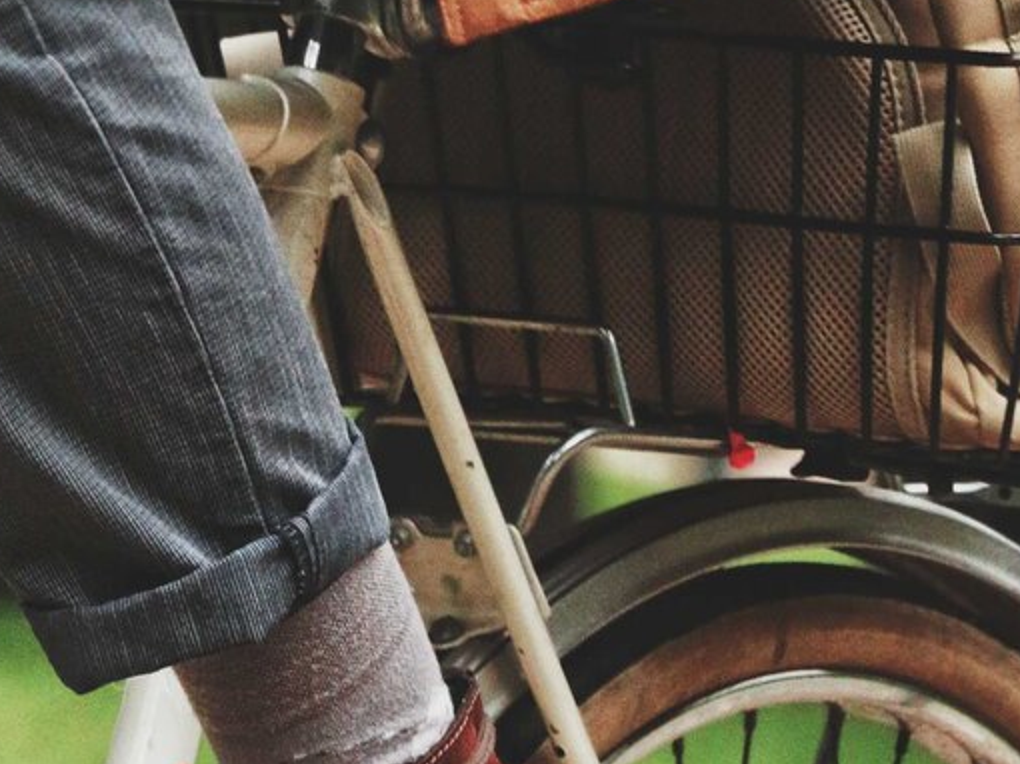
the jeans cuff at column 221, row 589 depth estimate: 1.35 meters
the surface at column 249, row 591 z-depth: 1.36 meters
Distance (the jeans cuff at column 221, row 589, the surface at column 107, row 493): 0.07 meters
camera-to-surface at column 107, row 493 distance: 1.34 meters
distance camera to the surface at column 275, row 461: 1.37 meters
